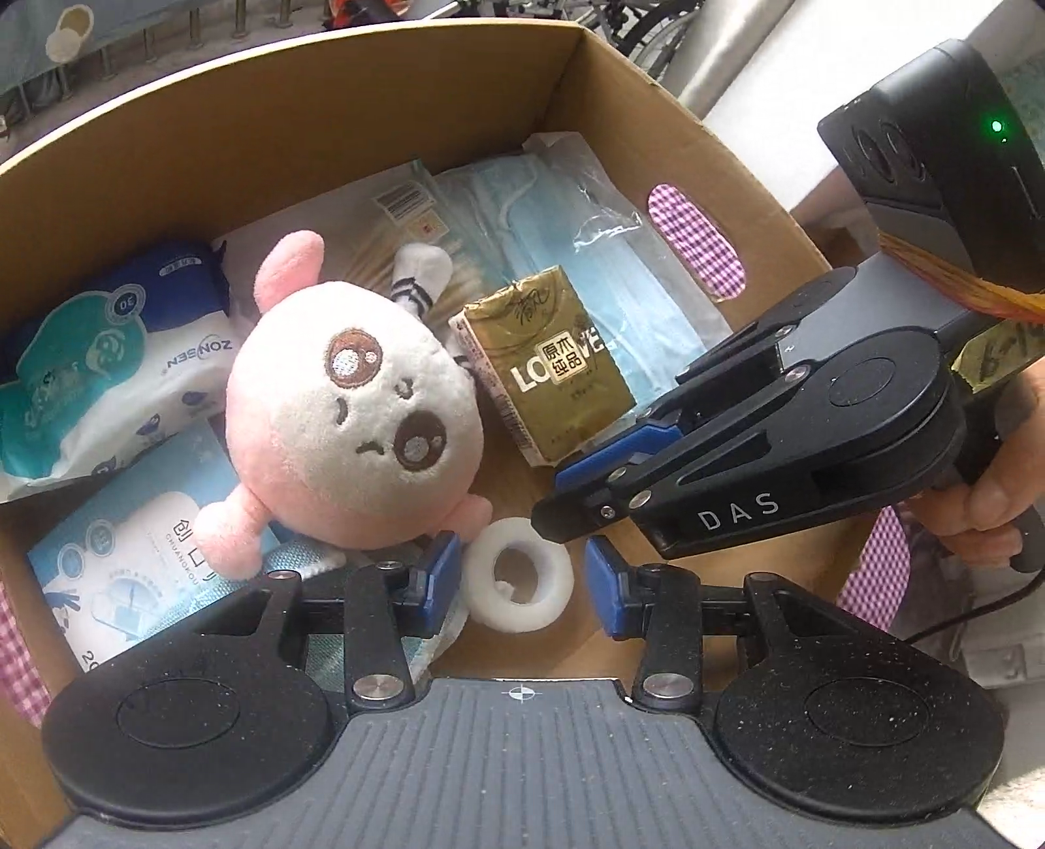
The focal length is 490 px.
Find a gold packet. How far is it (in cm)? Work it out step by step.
Position in the image: (535, 349)
Edge pixels: (501, 289), (586, 440)
Apparent span = sqrt((586 - 501)^2 + (440 - 289)^2) = 173 px
Actual span: about 7.1 cm
Distance from the camera = focal length * actual span / apparent span = 490 * 7.1 / 173 = 20.1 cm
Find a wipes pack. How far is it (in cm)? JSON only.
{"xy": [128, 360], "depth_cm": 13.8}
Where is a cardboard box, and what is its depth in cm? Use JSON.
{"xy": [241, 136], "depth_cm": 15.2}
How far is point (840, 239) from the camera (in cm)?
97.8
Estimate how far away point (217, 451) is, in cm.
15.9
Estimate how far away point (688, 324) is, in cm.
25.9
